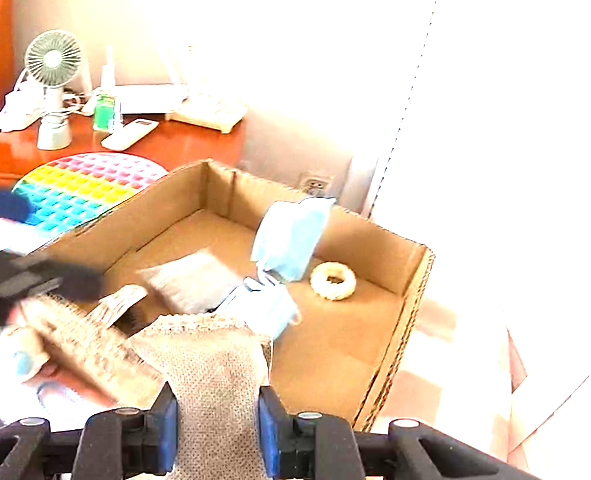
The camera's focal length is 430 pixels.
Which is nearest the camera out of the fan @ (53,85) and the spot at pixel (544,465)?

the spot at pixel (544,465)

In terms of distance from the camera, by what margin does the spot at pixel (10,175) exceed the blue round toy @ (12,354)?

34.8 centimeters

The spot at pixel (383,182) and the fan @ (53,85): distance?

73.5 centimeters

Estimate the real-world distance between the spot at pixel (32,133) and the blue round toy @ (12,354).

64.1 centimeters

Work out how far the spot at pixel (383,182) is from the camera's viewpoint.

101.9 centimeters

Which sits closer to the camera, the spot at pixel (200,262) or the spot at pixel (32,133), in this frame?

the spot at pixel (200,262)

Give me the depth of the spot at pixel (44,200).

43.7 centimeters

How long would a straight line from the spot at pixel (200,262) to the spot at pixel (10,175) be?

45.6 centimeters

